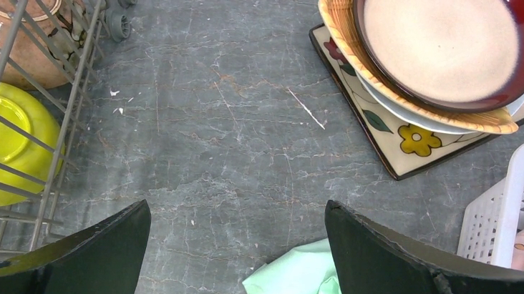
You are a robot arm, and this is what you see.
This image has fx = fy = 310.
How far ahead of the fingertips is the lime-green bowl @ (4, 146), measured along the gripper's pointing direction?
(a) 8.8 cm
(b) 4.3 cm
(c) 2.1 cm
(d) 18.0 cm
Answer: a
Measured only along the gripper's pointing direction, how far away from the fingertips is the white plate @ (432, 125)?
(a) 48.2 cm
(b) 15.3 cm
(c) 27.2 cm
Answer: b
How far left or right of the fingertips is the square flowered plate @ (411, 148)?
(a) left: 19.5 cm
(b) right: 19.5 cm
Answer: b
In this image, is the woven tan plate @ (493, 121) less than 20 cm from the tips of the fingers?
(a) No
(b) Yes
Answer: a
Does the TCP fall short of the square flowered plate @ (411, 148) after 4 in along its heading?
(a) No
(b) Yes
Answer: b
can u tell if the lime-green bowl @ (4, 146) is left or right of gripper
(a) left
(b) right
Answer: a
